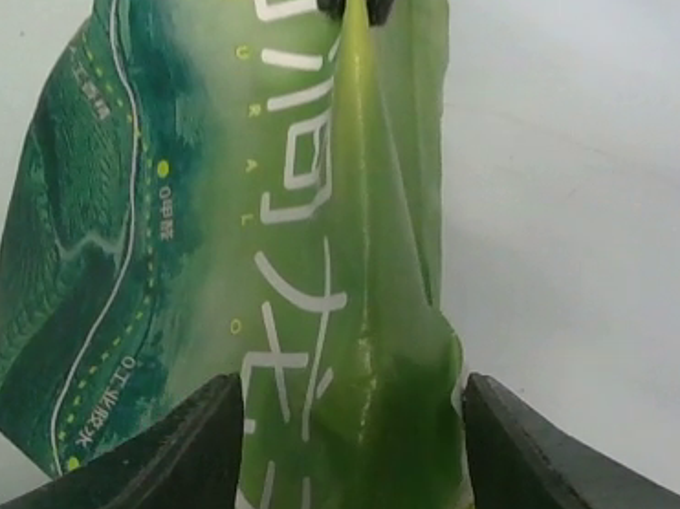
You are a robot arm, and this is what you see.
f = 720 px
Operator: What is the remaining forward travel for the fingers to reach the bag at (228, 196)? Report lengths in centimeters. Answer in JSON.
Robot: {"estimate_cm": 5.8}
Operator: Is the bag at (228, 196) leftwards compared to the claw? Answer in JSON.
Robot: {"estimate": true}
